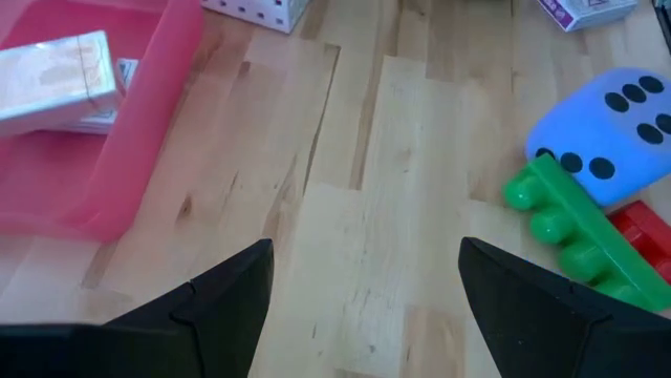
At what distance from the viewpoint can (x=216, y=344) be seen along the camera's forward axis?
0.067 m

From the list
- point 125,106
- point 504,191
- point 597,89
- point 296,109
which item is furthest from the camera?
point 296,109

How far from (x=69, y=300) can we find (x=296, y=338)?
151 mm

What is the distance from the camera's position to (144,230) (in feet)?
0.802

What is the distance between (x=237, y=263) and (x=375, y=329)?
0.171 meters

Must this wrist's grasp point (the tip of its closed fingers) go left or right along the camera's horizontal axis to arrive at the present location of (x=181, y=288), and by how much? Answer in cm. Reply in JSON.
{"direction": "left", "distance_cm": 4.3}

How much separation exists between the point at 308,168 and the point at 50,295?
0.195 m

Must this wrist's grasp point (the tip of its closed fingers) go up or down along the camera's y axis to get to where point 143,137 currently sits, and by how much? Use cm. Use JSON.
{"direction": "up", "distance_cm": 5.8}

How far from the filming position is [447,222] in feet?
0.880

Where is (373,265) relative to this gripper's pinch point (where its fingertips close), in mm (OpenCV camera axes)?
(16, 34, 139)

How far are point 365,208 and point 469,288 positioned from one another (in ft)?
0.554

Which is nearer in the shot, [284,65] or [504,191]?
[504,191]

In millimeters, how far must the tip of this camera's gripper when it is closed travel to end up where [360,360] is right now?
144

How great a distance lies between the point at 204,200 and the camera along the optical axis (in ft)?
0.849

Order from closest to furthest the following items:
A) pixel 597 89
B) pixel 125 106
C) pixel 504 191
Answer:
pixel 125 106
pixel 597 89
pixel 504 191

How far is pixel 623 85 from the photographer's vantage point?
9.37 inches

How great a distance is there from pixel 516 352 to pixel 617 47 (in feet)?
1.479

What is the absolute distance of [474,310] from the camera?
0.318 feet

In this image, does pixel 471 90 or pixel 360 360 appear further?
pixel 471 90

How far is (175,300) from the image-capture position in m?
0.066

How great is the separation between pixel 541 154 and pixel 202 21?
33.1cm

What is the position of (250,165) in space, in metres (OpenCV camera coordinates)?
(-0.071, -0.022, 0.274)

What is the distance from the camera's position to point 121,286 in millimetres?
227

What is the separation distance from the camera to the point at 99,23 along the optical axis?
325 millimetres

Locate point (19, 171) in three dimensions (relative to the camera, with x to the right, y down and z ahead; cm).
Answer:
(-24.2, -1.5, 25.5)

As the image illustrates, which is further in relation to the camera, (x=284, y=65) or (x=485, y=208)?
(x=284, y=65)

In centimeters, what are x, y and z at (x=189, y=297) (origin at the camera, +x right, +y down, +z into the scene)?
(-2.9, 2.1, 6.6)
